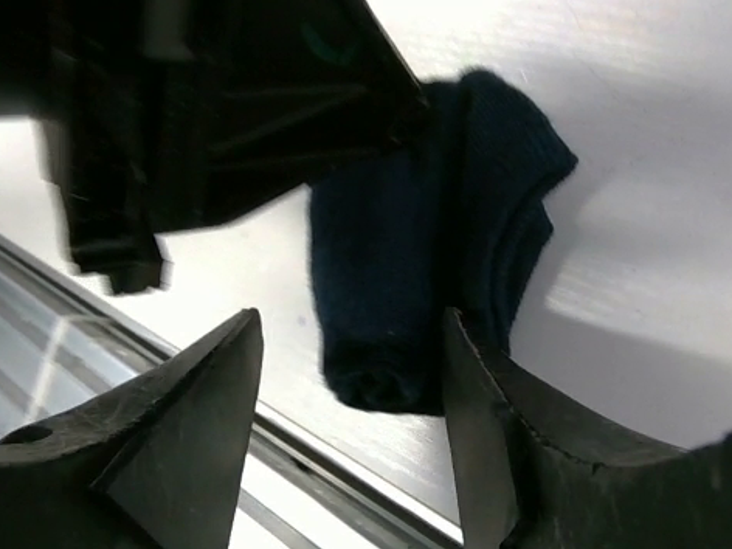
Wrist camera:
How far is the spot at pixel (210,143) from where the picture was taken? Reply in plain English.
Looking through the camera, the spot at pixel (210,143) is about 12.1 cm away.
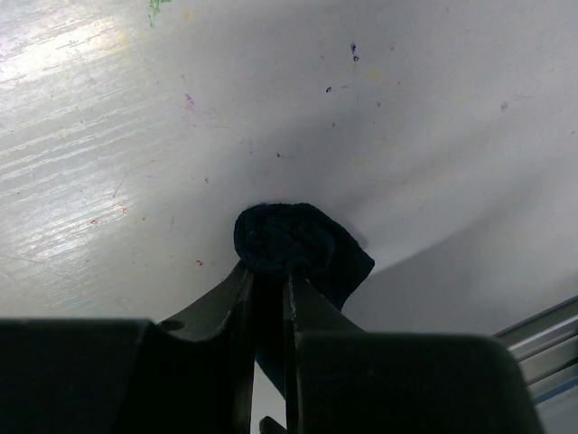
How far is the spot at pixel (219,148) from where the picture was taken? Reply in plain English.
Looking through the camera, the spot at pixel (219,148) is about 13.3 cm away.
